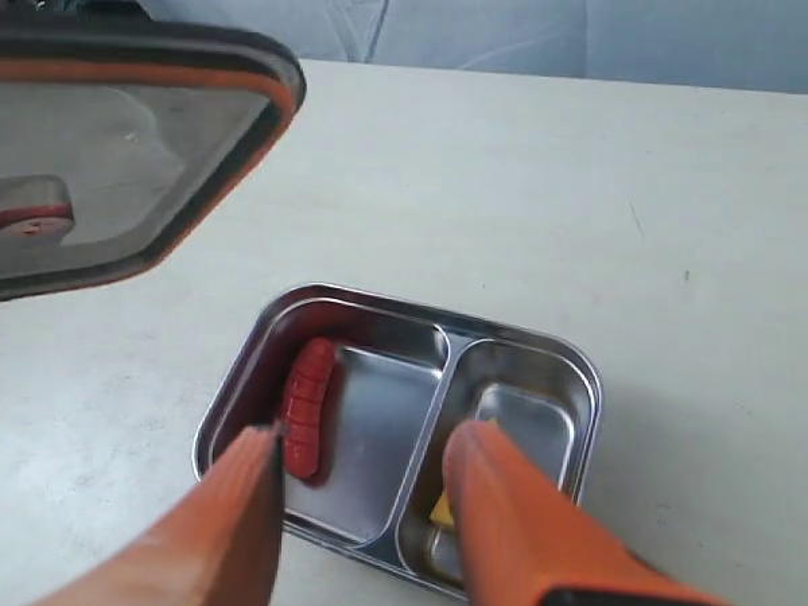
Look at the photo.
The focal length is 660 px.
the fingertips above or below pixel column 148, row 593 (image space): above
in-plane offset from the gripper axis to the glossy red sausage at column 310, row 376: left 0.04 m, down 0.13 m
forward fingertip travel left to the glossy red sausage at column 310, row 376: 0.30 m
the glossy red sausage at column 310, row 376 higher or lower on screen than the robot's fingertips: higher
